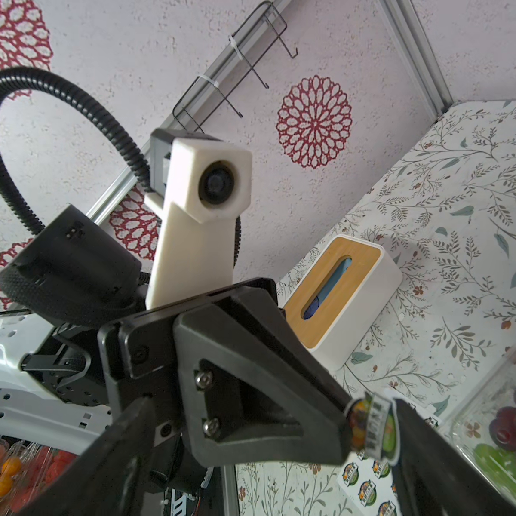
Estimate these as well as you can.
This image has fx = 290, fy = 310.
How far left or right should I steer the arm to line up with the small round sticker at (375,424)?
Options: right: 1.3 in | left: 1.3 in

right: 1.3 in

